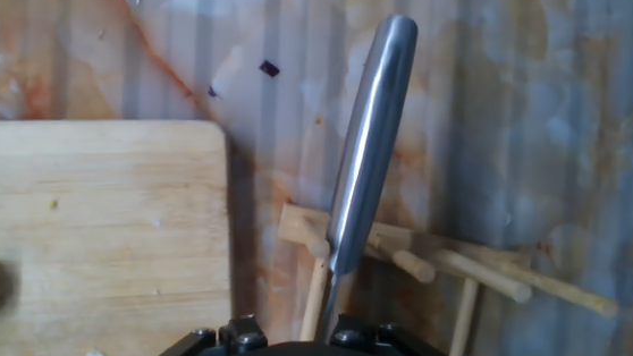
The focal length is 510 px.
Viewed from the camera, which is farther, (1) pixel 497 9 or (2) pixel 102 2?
(1) pixel 497 9

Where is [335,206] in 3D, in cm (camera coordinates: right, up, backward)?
(0.8, -1.3, -23.0)

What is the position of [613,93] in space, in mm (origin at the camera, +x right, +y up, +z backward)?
(194, 55, -341)

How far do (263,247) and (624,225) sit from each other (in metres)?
0.239

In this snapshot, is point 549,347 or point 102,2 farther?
point 549,347

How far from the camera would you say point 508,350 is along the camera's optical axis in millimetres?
336

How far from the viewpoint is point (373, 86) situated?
0.222 metres

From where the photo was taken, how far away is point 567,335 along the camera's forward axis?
34.1cm

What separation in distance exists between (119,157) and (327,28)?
14.4 centimetres

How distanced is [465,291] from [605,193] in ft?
0.376

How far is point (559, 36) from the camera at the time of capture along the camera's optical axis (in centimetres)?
33.5

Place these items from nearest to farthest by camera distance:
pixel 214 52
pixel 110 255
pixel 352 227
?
1. pixel 352 227
2. pixel 110 255
3. pixel 214 52

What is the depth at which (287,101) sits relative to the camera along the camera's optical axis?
1.023ft

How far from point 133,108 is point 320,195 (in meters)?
0.122

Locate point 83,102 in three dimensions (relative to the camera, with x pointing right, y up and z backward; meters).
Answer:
(-0.135, 0.044, -0.295)

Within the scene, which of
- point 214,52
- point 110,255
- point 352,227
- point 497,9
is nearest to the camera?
point 352,227

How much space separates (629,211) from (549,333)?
0.097 metres

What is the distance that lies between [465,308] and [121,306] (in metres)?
0.208

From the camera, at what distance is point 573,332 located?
0.342 meters

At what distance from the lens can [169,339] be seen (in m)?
0.290

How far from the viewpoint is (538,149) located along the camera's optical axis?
1.098 ft

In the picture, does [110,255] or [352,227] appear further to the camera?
[110,255]

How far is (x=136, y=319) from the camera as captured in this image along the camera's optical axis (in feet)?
0.940
